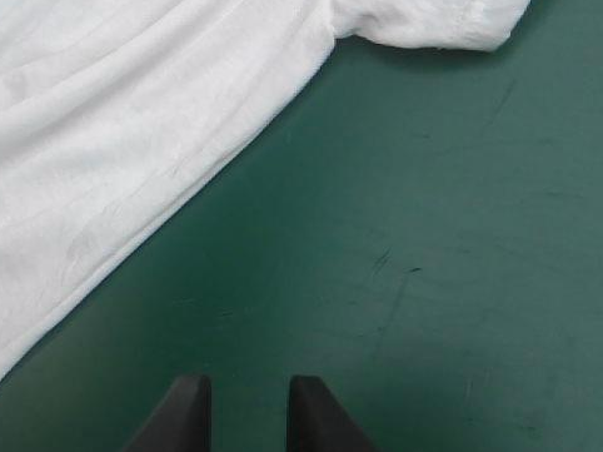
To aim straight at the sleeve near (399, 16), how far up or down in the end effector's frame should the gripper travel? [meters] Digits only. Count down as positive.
-0.075
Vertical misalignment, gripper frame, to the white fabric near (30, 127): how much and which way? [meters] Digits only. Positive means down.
-0.028
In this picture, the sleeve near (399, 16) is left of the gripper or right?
right
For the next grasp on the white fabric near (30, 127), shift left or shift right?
left
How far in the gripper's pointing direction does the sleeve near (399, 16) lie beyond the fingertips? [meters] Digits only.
0.172
